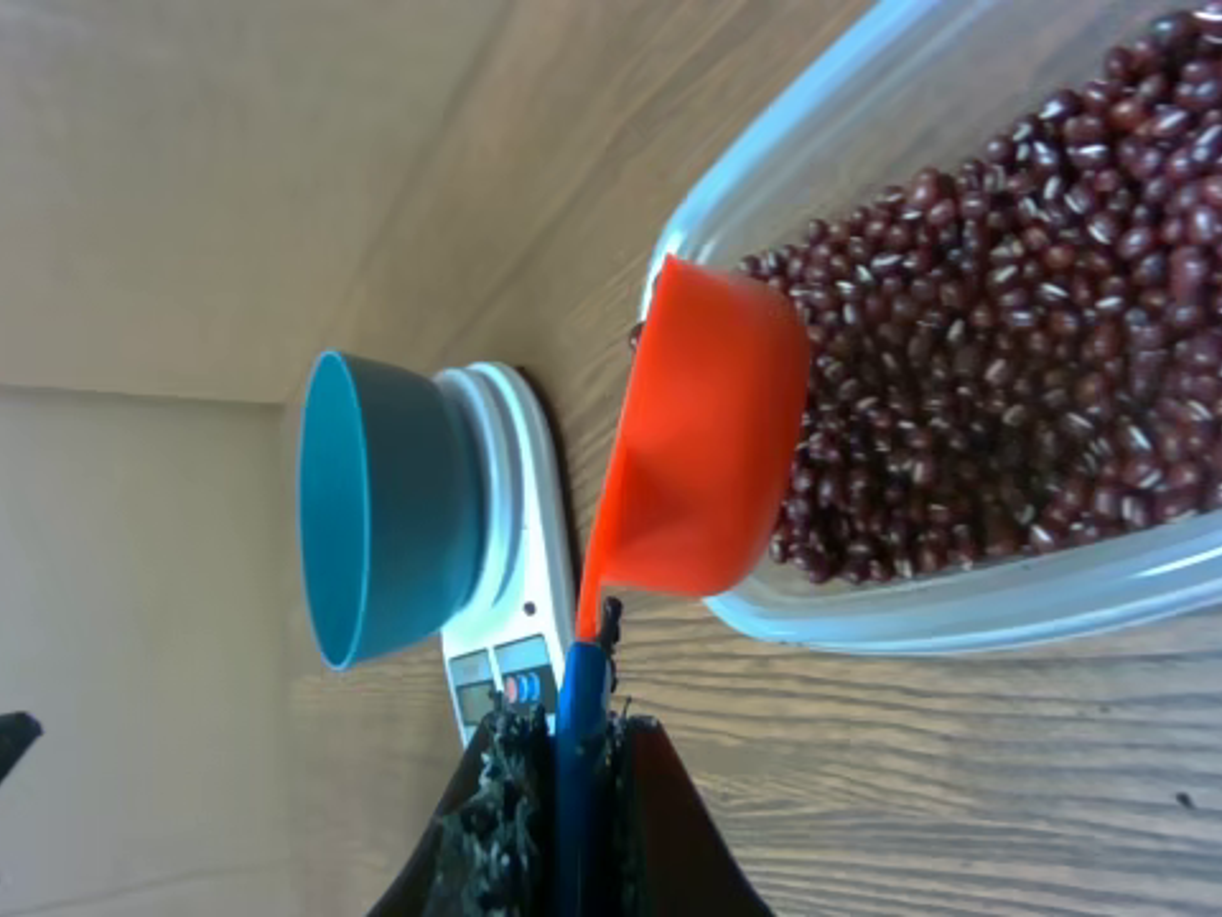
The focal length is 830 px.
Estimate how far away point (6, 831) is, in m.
0.949
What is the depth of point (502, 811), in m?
0.069
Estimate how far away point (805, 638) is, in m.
0.180
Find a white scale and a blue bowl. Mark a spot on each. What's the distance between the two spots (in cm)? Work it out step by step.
White scale: at (507, 635), depth ≈ 43.2 cm
Blue bowl: at (388, 505), depth ≈ 36.9 cm
Gap across the image ≈ 8.5 cm
Depth gap = 43.2 − 36.9 = 6.3 cm
Distance = √(gap across the image² + depth gap²) = √(8.5² + 6.3²) = 10.6 cm
